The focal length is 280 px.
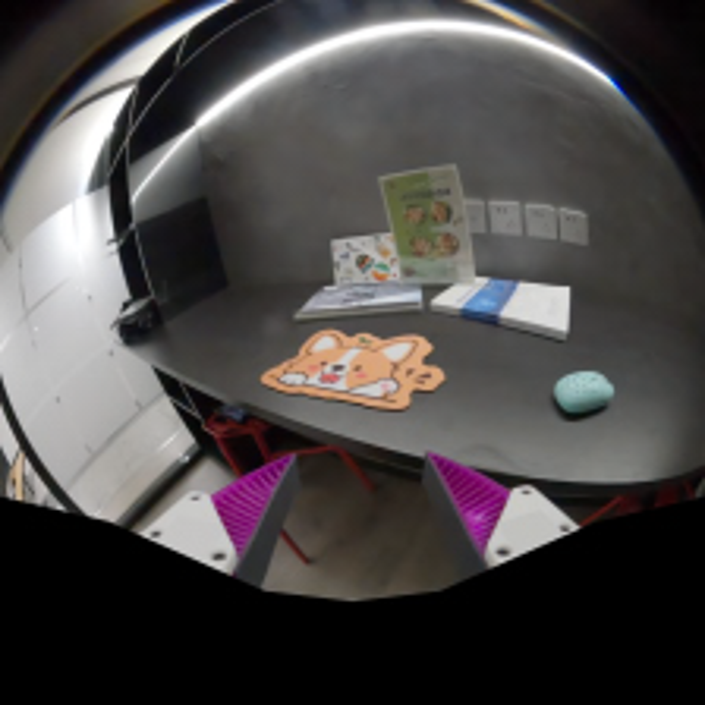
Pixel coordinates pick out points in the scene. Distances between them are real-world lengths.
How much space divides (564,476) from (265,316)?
0.752 metres

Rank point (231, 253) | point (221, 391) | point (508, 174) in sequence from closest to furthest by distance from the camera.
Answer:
point (221, 391), point (508, 174), point (231, 253)

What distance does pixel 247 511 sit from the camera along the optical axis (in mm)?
93

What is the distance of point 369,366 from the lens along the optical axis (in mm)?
427

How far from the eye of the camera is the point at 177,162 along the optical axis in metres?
0.852

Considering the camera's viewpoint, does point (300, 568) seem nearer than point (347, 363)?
No

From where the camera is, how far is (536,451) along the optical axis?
23.3 centimetres

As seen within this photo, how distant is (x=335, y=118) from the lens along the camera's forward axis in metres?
0.622

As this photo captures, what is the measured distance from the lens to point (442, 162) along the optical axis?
57.8 centimetres

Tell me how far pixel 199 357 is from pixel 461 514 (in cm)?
64.5

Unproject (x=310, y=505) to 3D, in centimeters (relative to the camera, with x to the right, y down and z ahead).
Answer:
(-22.5, 80.2, 126.8)

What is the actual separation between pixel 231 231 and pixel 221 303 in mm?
363

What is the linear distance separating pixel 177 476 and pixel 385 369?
6.068 ft

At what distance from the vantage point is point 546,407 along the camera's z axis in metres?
0.281

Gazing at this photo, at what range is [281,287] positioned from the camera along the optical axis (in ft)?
3.267

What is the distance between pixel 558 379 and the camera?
317 millimetres

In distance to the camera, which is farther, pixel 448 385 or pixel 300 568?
pixel 300 568

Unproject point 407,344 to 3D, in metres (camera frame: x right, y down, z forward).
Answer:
(0.094, -0.012, 0.467)

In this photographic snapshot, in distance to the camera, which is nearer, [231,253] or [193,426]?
[231,253]

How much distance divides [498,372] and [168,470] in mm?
1954

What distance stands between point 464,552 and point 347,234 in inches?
34.68

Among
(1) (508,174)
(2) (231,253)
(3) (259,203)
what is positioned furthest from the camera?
(2) (231,253)

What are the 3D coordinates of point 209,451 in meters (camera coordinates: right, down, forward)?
(-1.026, 0.714, 1.681)
